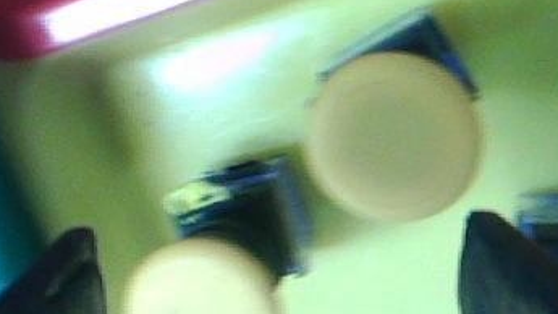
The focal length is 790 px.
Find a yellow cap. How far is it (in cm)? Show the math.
Location: (392, 148)
Edge pixels: (308, 136), (479, 136)
Size in pixels = 479 − 308 = 171 px
Actual size ≈ 3.7 cm
Distance = focal length × actual size ÷ size in pixels = 790 × 3.7 ÷ 171 = 17.1 cm
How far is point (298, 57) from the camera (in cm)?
24.9
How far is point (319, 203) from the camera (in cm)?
25.6
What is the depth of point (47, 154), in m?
0.233
